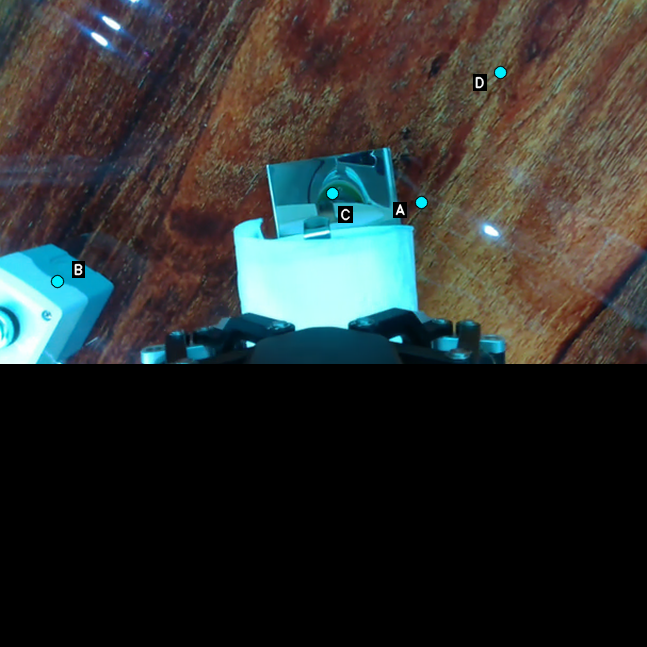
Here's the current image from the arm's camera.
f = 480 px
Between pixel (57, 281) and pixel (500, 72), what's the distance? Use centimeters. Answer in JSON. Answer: {"value_cm": 36.9}
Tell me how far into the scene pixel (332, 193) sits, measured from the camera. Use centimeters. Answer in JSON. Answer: {"value_cm": 38.2}
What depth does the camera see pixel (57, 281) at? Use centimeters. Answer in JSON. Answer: {"value_cm": 36.3}
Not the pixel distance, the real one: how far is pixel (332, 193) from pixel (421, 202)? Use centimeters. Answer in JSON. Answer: {"value_cm": 7.1}
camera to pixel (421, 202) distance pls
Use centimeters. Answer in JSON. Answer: {"value_cm": 37.9}
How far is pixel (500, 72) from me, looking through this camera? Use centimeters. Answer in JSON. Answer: {"value_cm": 36.7}
